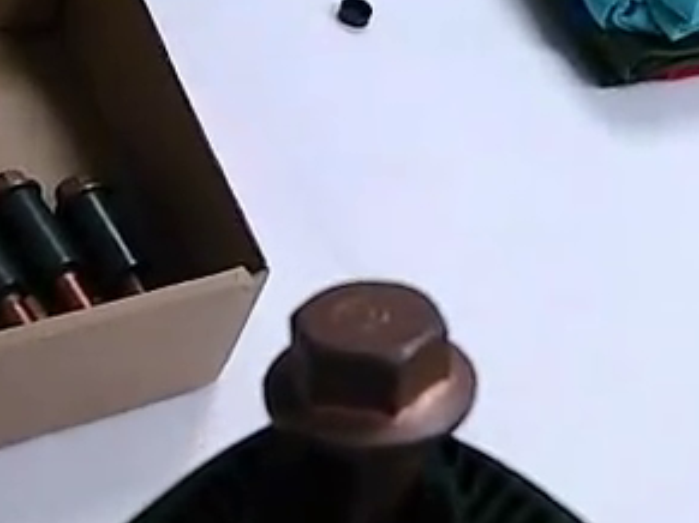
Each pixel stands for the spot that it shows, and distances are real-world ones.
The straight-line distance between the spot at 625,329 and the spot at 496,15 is 19.4cm.
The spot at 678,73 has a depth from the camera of 55.7cm.
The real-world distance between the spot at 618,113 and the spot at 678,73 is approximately 5.0cm.
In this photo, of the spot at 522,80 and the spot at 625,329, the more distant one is the spot at 522,80.
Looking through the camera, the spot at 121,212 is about 39.8cm away.
